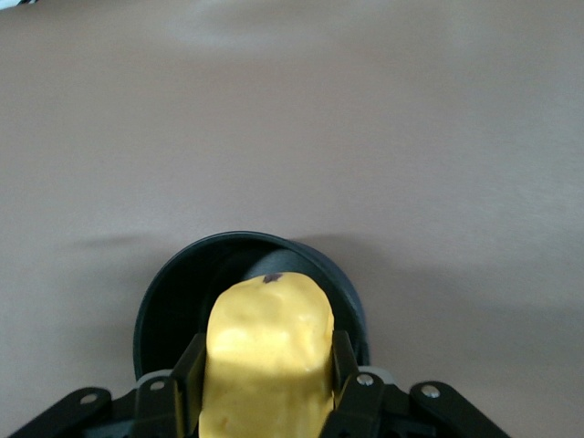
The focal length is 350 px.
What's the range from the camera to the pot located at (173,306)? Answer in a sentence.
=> The pot located at (173,306) appears at a camera distance of 0.288 m.
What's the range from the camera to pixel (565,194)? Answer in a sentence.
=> Pixel (565,194) appears at a camera distance of 0.266 m.
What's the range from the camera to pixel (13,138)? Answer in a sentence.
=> Pixel (13,138) appears at a camera distance of 0.410 m.
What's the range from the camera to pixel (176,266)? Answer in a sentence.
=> Pixel (176,266) appears at a camera distance of 0.258 m.
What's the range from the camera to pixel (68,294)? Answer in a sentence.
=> Pixel (68,294) appears at a camera distance of 0.378 m.
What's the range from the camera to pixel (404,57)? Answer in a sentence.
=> Pixel (404,57) appears at a camera distance of 0.302 m.
